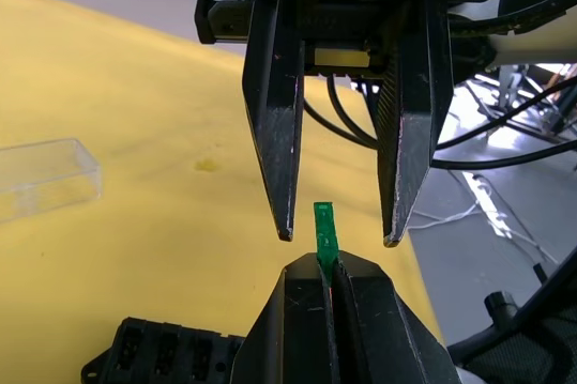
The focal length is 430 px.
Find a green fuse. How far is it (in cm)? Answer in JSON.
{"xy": [325, 236], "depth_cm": 9.4}
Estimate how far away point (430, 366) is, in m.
0.064
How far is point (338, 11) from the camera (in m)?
0.128
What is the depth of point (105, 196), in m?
0.279
